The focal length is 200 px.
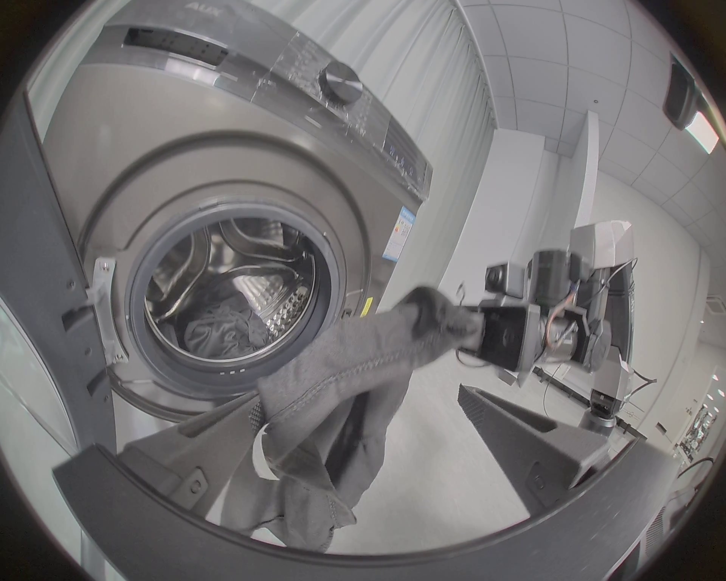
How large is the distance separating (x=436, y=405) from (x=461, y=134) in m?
2.142

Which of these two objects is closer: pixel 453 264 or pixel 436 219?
pixel 436 219

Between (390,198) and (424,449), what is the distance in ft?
2.862

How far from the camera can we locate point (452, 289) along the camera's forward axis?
7.844 feet

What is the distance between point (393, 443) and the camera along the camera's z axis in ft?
2.039

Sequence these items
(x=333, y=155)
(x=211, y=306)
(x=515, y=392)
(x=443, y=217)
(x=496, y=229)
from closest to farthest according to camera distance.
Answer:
1. (x=333, y=155)
2. (x=211, y=306)
3. (x=515, y=392)
4. (x=443, y=217)
5. (x=496, y=229)

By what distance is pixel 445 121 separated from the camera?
115.6 centimetres

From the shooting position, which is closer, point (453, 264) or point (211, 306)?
point (211, 306)

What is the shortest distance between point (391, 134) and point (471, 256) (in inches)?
94.33

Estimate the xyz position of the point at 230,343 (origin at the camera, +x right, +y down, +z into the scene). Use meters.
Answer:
(-0.295, 0.121, 0.380)

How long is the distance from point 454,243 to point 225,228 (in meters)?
2.425

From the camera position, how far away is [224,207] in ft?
0.567

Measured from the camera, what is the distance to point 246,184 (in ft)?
0.604

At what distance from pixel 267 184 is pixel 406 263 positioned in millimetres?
1513

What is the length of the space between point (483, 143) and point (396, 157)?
2.616 m

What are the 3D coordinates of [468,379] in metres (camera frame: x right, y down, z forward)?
(0.789, 0.679, 1.279)

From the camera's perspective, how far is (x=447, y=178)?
151.3 cm

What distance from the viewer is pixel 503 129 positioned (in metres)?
1.926

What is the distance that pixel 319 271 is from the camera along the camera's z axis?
0.351 meters

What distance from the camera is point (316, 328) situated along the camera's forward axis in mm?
384

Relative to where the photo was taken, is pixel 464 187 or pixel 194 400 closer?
pixel 194 400

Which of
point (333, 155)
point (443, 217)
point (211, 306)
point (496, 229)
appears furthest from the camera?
point (496, 229)

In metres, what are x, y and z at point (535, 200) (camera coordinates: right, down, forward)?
(2.145, -1.100, 1.804)
